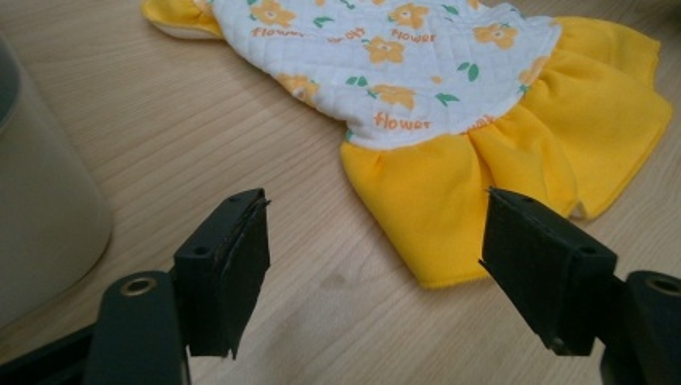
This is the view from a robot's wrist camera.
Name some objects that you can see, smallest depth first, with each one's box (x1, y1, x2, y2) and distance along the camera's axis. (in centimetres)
- beige plastic container: [0, 34, 111, 327]; 11.7 cm
- yellow floral dress: [206, 0, 671, 289]; 19.9 cm

